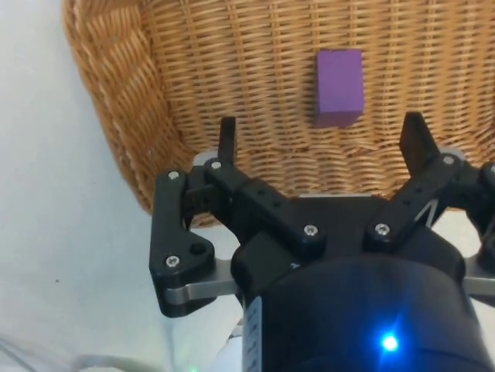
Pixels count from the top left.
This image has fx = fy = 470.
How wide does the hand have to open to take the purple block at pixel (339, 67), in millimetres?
31

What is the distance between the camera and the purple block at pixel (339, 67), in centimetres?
32.1

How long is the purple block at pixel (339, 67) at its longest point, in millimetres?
54

